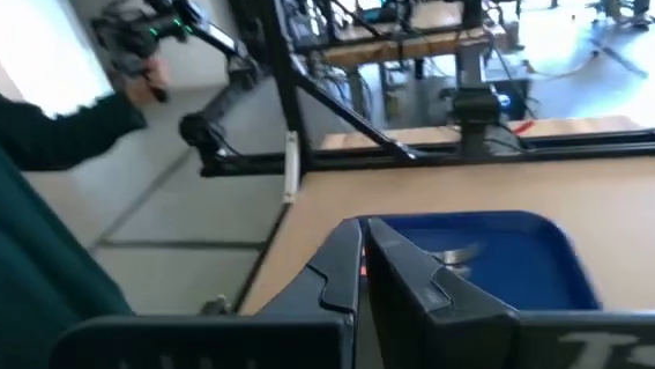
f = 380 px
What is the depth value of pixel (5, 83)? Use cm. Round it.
About 321 cm.

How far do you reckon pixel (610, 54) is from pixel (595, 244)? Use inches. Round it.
About 159 in.

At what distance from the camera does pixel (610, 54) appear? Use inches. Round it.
About 141 in.

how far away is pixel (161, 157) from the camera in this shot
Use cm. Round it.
About 346 cm.

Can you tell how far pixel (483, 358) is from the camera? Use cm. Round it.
About 4 cm.

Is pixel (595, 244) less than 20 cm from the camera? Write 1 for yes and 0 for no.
0

